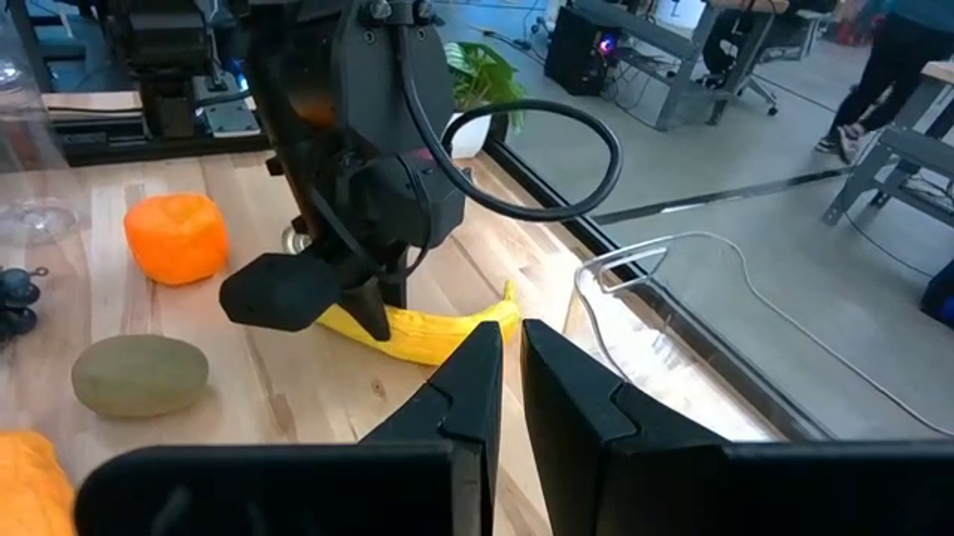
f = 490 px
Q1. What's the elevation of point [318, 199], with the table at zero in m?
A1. 0.142 m

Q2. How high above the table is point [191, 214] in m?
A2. 0.055 m

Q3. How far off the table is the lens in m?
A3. 0.303 m

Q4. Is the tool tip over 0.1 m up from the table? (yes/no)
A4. yes

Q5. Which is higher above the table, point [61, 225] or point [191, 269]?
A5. point [191, 269]

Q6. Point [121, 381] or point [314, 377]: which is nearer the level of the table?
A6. point [314, 377]

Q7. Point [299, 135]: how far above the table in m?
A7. 0.174 m

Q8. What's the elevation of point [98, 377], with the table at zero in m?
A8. 0.038 m

